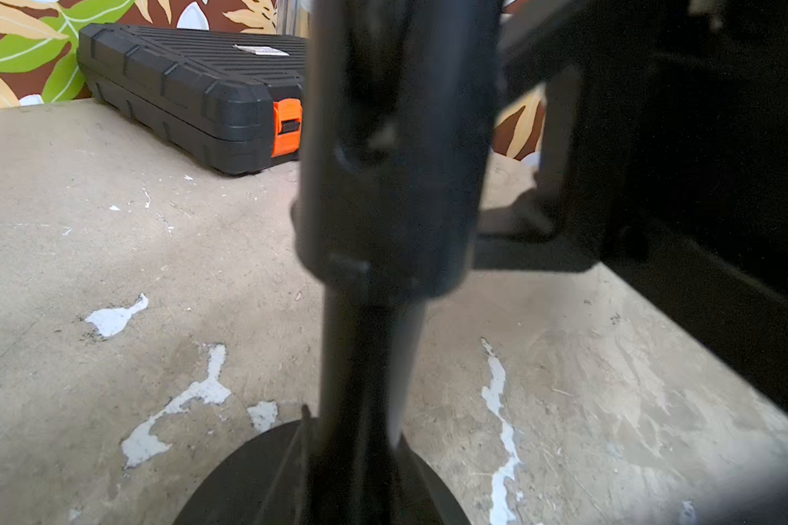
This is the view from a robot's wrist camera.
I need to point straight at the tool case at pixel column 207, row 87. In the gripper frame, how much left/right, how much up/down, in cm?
12.4 centimeters to the left, then 5.9 centimeters up

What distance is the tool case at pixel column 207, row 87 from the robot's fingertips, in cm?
Around 30.2 centimeters

